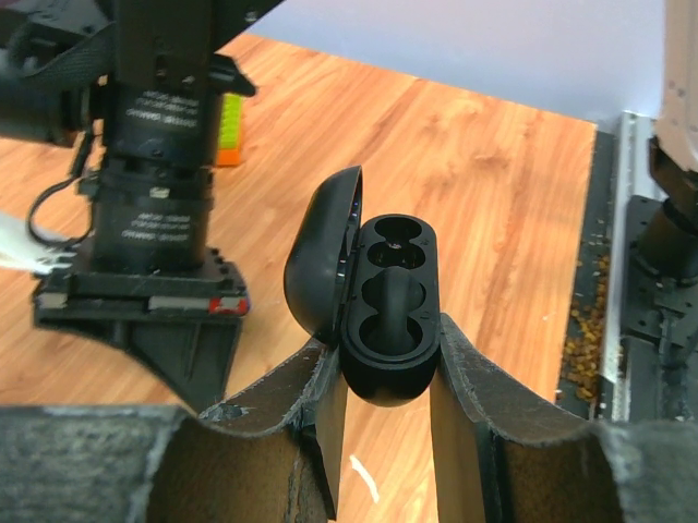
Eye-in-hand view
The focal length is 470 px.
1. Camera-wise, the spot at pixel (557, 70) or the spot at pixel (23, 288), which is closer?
The spot at pixel (23, 288)
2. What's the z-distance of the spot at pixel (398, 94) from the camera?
65.0 cm
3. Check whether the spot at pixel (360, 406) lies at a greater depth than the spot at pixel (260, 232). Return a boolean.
False
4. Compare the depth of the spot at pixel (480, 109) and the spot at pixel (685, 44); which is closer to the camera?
The spot at pixel (685, 44)
